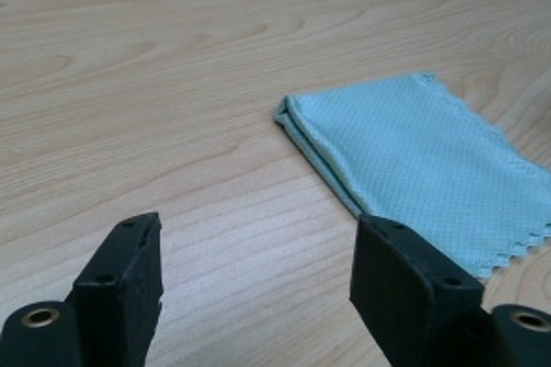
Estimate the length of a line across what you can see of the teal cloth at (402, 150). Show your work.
Physical size ≈ 13.0 cm
Opposite edges: (321, 91), (532, 244)
Size in pixels = √((532 − 321)² + (244 − 91)²) = 261 px
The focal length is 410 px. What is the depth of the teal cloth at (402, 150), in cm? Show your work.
Distance from the camera = focal length × physical size ÷ size in pixels = 410 × 13.0 ÷ 261 = 20.4 cm
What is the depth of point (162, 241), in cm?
15.7
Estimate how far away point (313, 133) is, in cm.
19.6
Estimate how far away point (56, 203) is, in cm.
15.9
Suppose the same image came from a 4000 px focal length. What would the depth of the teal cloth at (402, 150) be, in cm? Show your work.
Distance from the camera = focal length × physical size ÷ size in pixels = 4000 × 13.0 ÷ 261 = 199.2 cm
